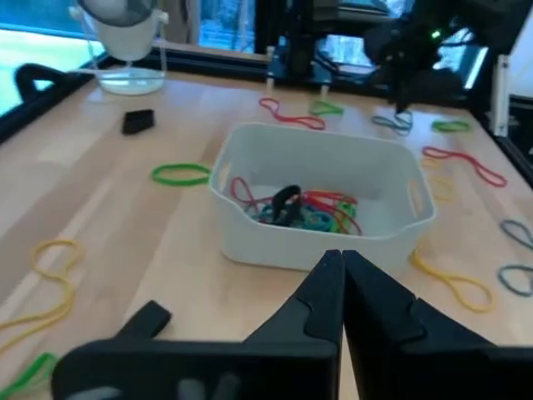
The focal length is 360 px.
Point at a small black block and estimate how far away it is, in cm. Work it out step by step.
Position in the image: (139, 120)
Edges: (124, 123), (153, 120)
Apparent size = sqrt((153 - 124)^2 + (123 - 120)^2) = 29 px
True size ≈ 4.1 cm
Depth = focal length * true size / apparent size = 360 * 4.1 / 29 = 50.9 cm
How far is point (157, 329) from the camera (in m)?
0.263
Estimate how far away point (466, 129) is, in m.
0.653
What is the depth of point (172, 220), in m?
0.371
